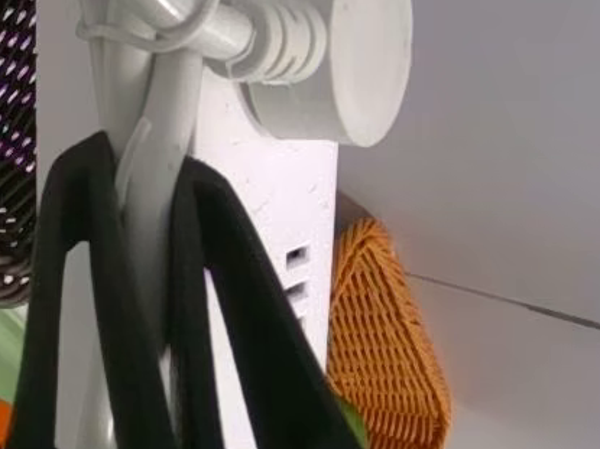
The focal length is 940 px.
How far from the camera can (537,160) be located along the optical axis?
0.45 meters

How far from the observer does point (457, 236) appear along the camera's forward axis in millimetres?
534

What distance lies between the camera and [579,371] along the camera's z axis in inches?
24.08

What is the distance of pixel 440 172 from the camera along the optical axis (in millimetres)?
488

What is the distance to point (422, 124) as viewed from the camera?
1.502ft

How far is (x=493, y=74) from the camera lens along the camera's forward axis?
1.346 feet

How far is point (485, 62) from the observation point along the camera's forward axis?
0.41 m
